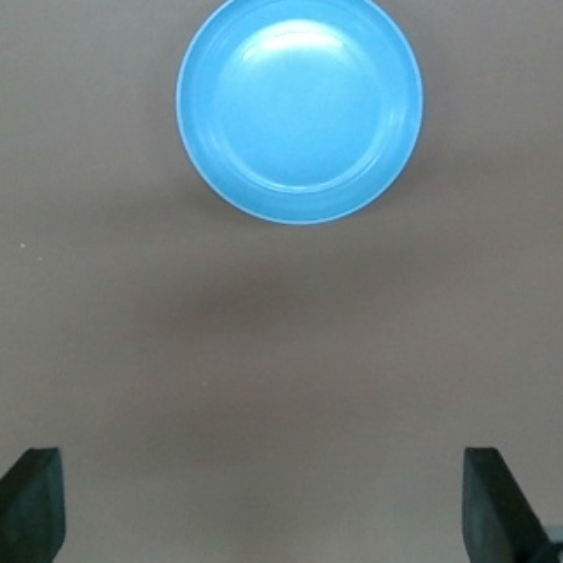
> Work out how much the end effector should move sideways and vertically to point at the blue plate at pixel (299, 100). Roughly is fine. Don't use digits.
Zero centimetres to the right / twelve centimetres up
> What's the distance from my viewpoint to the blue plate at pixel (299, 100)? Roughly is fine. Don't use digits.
Fifty-seven centimetres
